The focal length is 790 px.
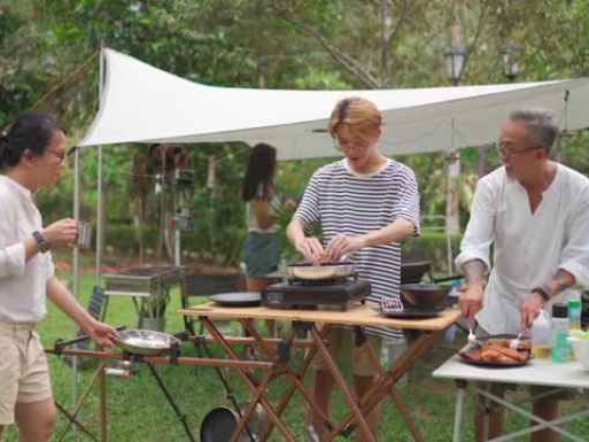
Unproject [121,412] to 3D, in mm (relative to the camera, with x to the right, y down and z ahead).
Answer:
(-1034, 1144, 4732)

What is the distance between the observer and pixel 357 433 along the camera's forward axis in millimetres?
3004

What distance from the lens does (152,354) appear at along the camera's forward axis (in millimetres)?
2712

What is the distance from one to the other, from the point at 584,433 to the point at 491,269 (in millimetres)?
1809

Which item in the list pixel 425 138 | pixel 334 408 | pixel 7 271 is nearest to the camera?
pixel 7 271

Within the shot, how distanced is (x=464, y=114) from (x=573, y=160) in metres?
14.5

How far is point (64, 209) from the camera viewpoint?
68.6 feet

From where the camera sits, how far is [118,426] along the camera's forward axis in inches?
175

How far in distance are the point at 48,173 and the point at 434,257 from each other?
11676 mm

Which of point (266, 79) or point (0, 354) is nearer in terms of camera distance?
point (0, 354)

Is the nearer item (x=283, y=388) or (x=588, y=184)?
(x=588, y=184)

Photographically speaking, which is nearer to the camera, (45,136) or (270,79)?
(45,136)

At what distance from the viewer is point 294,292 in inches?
101

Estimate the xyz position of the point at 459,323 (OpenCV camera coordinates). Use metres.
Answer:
(1.14, 0.70, 5.48)

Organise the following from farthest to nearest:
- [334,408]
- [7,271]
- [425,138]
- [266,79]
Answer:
[266,79]
[425,138]
[334,408]
[7,271]

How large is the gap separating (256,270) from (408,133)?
5.44 feet

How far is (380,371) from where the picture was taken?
9.38 feet

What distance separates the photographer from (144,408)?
4842mm

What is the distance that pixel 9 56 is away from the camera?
15.3 metres

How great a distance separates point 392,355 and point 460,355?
2.85 metres

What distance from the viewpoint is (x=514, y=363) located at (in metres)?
2.27

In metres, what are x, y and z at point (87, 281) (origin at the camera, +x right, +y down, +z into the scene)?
(-3.30, 0.97, 12.66)

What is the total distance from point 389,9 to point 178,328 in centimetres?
606
